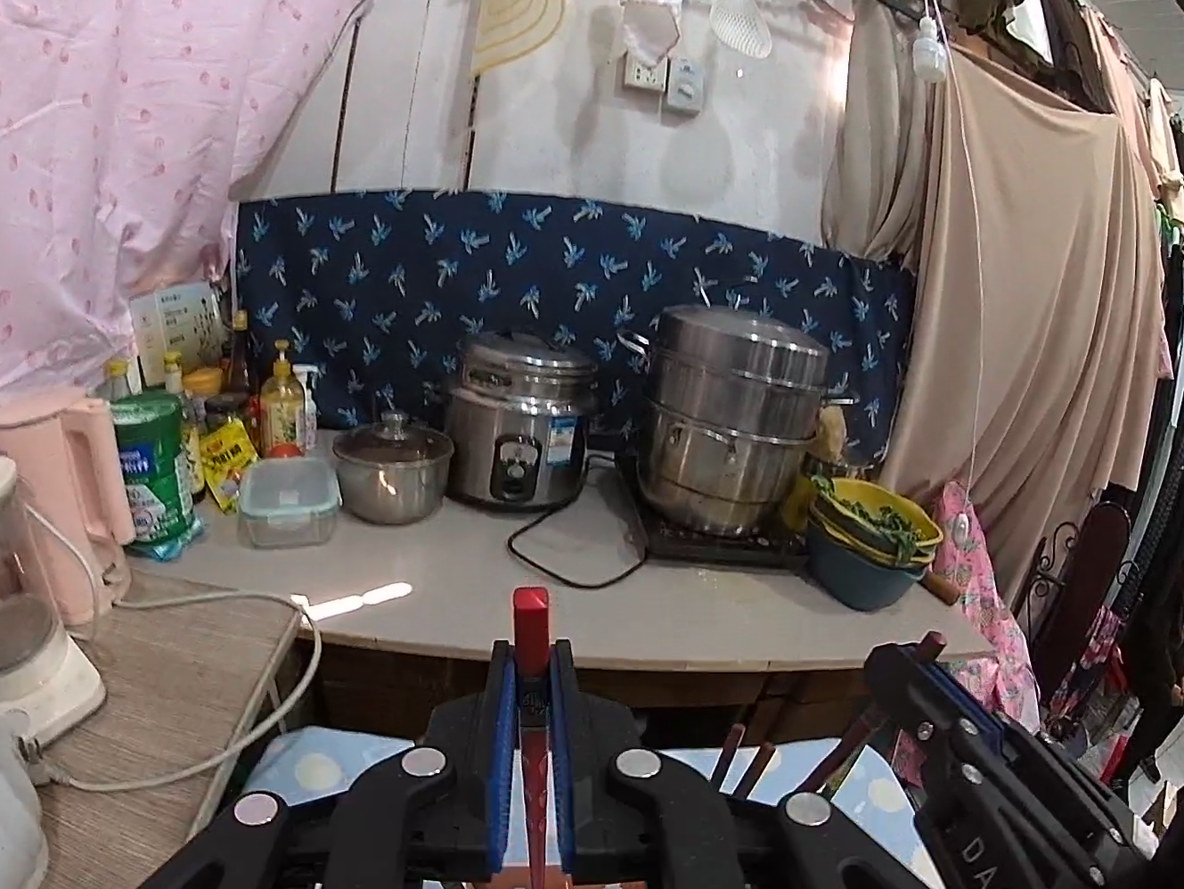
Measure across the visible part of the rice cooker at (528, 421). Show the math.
True size ≈ 22.6 cm
Endpoints: (446, 415), (587, 426)
Size in the image = √((587 - 446)² + (426 - 415)²) = 141 px
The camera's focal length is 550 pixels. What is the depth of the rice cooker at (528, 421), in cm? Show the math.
Distance from the camera = focal length · true size / size in the image = 550 · 22.6 / 141 = 88.2 cm
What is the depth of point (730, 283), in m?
0.98
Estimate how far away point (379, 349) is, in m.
1.07
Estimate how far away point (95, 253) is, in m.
0.54
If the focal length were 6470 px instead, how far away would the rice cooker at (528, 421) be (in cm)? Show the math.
Distance from the camera = focal length · true size / size in the image = 6470 · 22.6 / 141 = 1037.0 cm
